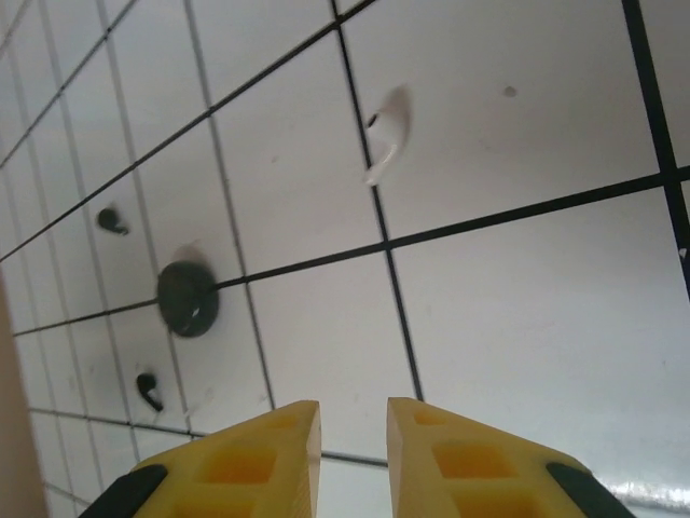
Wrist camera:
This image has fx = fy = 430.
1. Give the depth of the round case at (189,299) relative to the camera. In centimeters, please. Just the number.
25
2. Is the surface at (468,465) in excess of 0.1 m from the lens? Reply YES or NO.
NO
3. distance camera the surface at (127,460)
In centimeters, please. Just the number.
38
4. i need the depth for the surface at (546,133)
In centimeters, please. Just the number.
14
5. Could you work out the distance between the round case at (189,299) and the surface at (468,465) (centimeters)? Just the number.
22
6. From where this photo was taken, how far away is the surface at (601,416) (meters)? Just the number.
0.14
